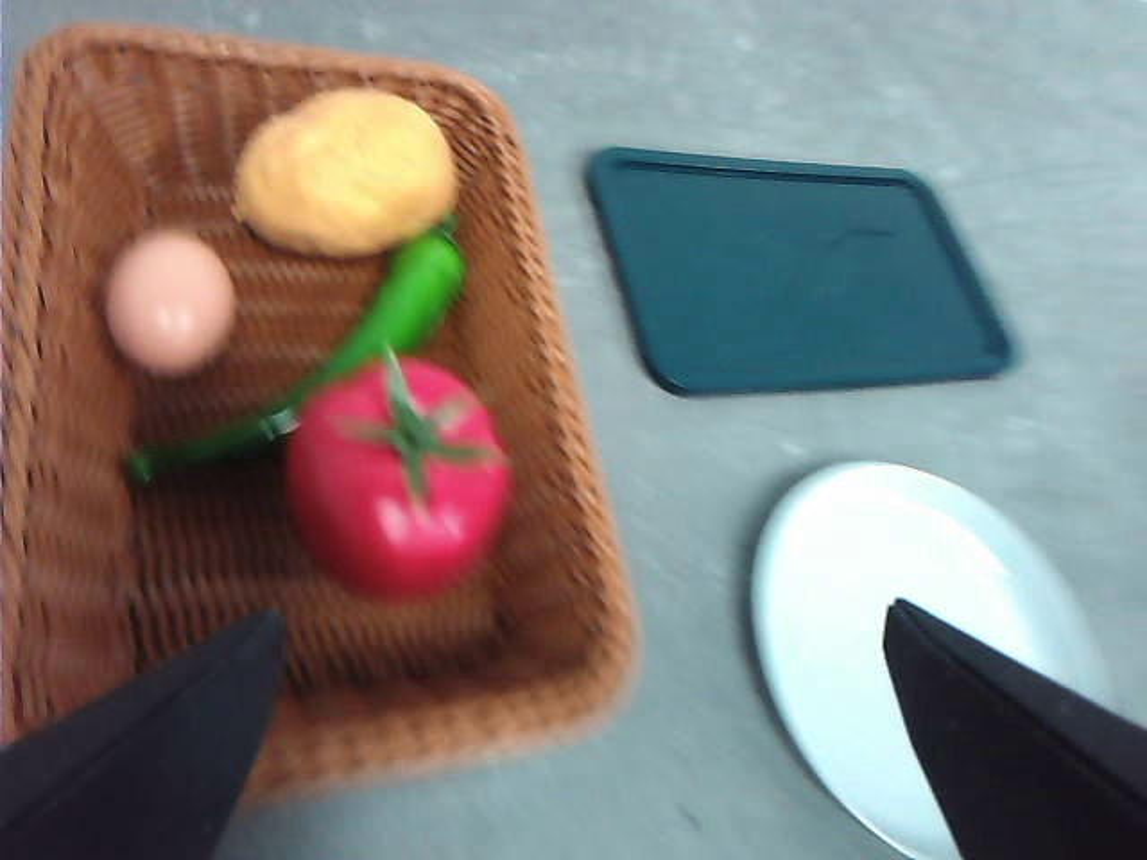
Query: Depth of the green pepper near 368,330 from the viewer?
1: 19.0 inches
2: 13.1 inches
Result: 2
Query: Let me know whether the pale pink fruit near 167,301 exceeds 4 inches in width.
1: Yes
2: No
Result: 2
Query: Width across the yellow potato near 344,171, please.
1: 16.5 inches
2: 3.6 inches
3: 7.7 inches
4: 35.5 inches
Result: 2
Query: From the camera's point of view, which is nearer: the basket near 547,384 or the tomato near 398,473?
1: the tomato
2: the basket
Result: 1
